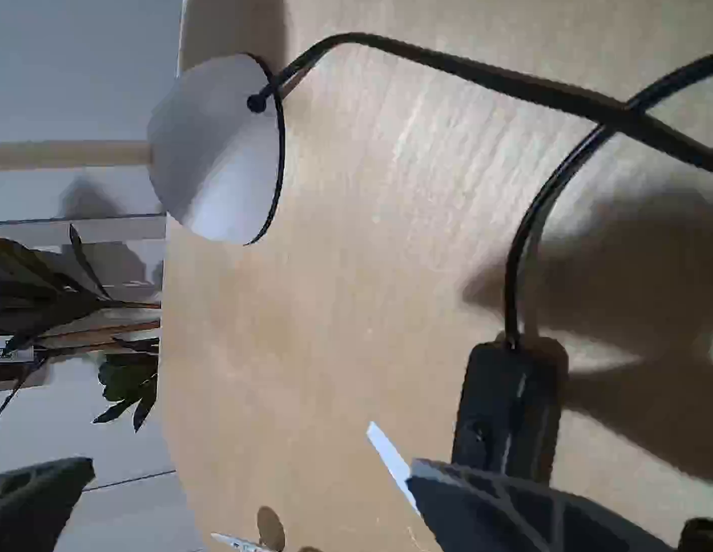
From where the camera stands, is point (425, 239) or the switch located at (505, 404) closer? -> The switch located at (505, 404).
Work out how far point (460, 200) is from the camera's viewpoint. [centimeters] -> 17.8 cm.
How far away from the viewer does point (663, 126) sit? [centimeters] -> 12.3 cm.
Distance of point (96, 198) from the lens? [centimeters] -> 146.2 cm.
whats closer to the camera point (519, 241) or point (40, 287) -> Point (519, 241).
